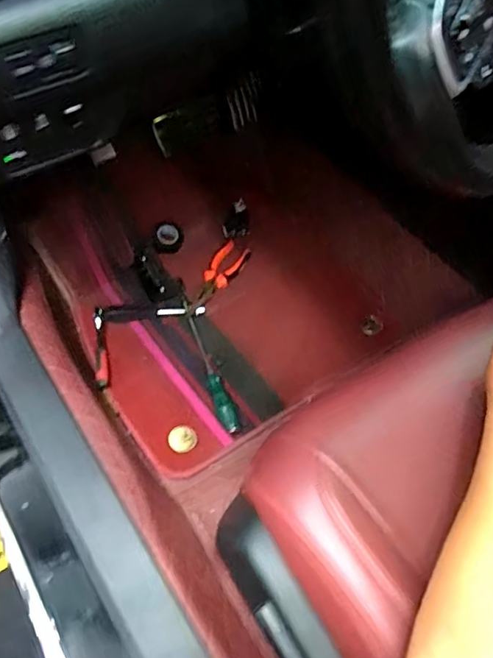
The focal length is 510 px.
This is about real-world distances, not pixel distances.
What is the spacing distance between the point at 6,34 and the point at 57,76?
4.2 cm

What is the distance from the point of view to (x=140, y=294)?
878 millimetres

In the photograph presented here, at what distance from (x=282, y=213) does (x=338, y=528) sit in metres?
0.630

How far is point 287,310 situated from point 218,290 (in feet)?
0.407

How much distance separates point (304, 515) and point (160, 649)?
0.205 metres

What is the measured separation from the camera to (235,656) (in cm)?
50.2

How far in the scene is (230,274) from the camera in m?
0.918

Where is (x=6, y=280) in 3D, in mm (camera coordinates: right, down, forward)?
(-329, -67, 691)

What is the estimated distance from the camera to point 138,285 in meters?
0.888

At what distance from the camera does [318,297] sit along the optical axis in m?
0.882

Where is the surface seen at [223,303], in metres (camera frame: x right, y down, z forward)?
(-0.041, -0.042, 0.890)

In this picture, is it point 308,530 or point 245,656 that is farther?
point 245,656

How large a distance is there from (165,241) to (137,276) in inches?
3.72

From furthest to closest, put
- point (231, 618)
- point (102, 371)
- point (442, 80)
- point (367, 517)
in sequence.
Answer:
point (102, 371) → point (231, 618) → point (367, 517) → point (442, 80)

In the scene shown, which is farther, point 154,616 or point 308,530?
point 154,616

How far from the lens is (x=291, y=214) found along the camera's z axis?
3.062 feet

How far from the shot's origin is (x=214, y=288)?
89.9 cm

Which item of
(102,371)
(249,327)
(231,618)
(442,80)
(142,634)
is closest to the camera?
(442,80)

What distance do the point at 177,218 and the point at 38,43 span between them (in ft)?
2.105

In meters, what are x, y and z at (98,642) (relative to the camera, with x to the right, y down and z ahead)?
(-0.202, 0.426, 0.651)

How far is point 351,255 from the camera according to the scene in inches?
34.96

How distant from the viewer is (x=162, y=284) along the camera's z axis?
2.904 feet

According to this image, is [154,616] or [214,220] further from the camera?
[214,220]
